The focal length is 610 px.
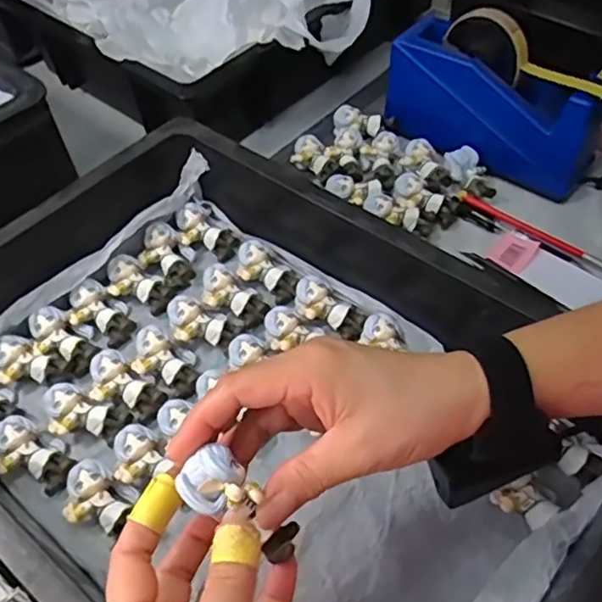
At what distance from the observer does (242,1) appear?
64.3cm

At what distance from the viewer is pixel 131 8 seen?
2.204ft

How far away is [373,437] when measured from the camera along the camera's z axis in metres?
0.264

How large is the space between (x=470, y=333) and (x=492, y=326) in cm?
1.6

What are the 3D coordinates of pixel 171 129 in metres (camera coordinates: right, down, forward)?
(-0.105, -0.139, 0.513)

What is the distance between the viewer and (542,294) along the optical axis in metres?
0.466

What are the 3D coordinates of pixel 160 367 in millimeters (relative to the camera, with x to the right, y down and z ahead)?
(-101, 49, 448)

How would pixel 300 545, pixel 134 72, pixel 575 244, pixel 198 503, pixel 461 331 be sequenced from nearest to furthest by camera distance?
pixel 198 503
pixel 300 545
pixel 461 331
pixel 575 244
pixel 134 72

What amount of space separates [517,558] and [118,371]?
0.291m

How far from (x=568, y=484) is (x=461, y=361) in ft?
0.523

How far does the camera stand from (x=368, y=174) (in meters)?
0.582

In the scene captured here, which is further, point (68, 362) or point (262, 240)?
point (262, 240)

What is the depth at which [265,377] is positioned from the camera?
0.892ft

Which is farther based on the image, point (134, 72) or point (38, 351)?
point (134, 72)

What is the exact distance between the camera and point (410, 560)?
1.198ft

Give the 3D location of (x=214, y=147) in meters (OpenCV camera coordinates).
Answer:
(-0.069, -0.122, 0.502)

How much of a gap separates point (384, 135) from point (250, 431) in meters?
0.369

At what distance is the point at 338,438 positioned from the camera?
0.881ft

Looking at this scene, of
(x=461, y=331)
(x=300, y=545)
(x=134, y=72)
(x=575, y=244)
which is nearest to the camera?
(x=300, y=545)

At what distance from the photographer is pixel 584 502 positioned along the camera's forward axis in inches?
13.75

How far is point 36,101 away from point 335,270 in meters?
0.277

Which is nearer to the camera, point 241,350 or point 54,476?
point 54,476

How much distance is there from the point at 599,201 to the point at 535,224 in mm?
64
